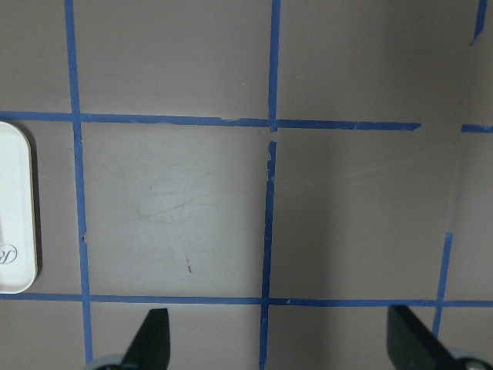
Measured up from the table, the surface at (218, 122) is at 0.0 centimetres.
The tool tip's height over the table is 29.8 centimetres.
